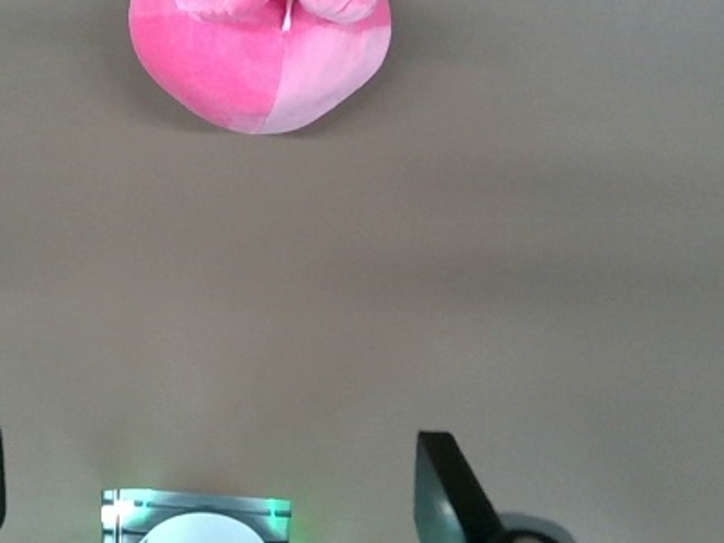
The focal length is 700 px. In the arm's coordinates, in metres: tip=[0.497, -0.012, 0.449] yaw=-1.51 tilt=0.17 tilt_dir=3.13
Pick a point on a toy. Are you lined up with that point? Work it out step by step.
Toy: pixel (257, 19)
Where the gripper would land: (253, 113)
Gap right in the image ~ 0.007 m
Gap up in the image ~ 0.086 m
Image right, in the arm's axes = (cos(yaw), sin(yaw)) = (cos(-1.51), sin(-1.51)) = (0.061, -0.998)
Image up, in the arm's axes = (-sin(yaw), cos(yaw)) = (0.998, 0.061)
Move = gap right * image right + gap up * image up = 0.007 * (0.061, -0.998) + 0.086 * (0.998, 0.061) = (0.086, -0.002) m
New position = tip + move = (0.497, -0.012) + (0.086, -0.002) = (0.583, -0.014) m
Distance to move = sqrt(0.086**2 + (-0.002)**2) = 0.086 m
Lined up (within 0.02 m)? 0.086 >= 0.02, so no
